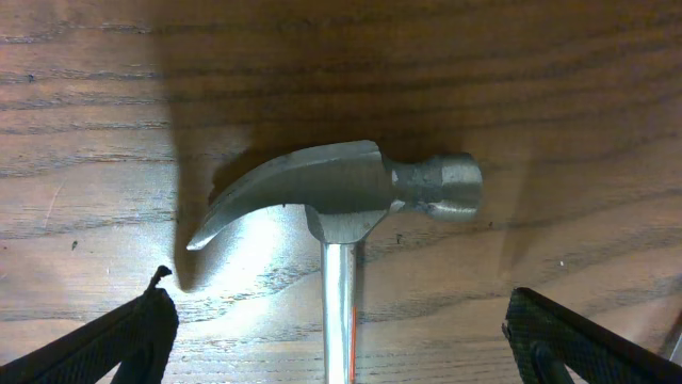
The distance from the fingertips to the hammer is 4.1 cm.
